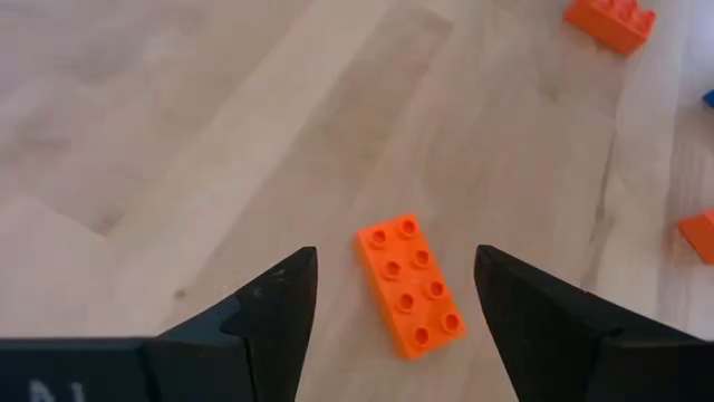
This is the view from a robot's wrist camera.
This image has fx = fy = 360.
The distance between the lens and point column 592, row 47 is 29.4 cm.
From where the picture was taken, point column 491, row 229 is about 21.0 cm away.
The direct distance between point column 672, row 59 and point column 592, row 47 works out to 7.8 cm.
